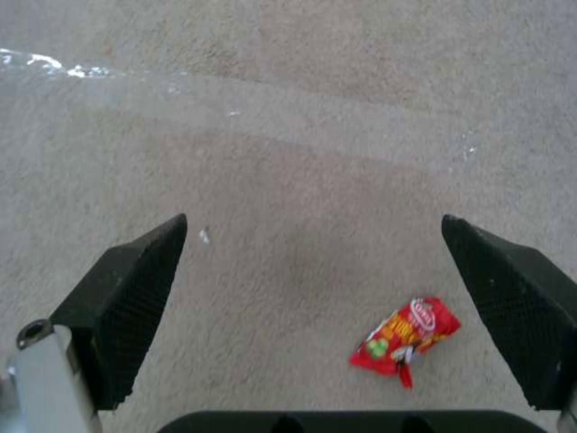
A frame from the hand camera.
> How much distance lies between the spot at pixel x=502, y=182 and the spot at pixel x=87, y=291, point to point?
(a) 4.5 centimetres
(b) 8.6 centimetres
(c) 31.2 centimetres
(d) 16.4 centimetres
c
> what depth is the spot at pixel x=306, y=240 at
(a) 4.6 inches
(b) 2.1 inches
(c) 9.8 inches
c
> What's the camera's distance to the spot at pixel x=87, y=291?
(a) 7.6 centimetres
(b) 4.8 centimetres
a
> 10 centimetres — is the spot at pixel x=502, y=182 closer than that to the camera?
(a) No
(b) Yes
a
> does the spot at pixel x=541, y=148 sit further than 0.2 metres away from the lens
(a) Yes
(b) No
a
